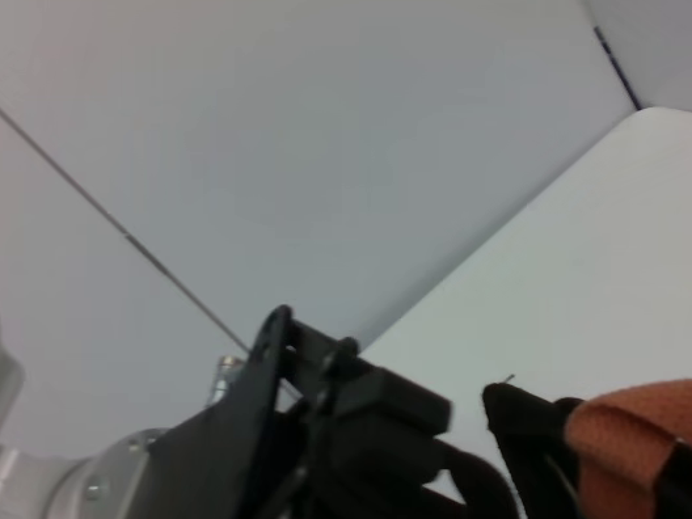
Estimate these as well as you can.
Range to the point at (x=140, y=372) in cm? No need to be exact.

about 66 cm

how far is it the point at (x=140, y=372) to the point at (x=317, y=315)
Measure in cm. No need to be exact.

about 16 cm

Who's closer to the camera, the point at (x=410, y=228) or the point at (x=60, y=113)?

the point at (x=60, y=113)

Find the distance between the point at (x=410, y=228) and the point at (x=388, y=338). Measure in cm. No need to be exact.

about 10 cm

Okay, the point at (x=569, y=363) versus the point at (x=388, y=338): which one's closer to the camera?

the point at (x=569, y=363)

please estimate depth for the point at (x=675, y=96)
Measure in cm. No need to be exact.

about 63 cm

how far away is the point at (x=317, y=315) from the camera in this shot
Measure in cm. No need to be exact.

about 69 cm

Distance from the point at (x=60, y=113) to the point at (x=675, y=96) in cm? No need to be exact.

about 47 cm

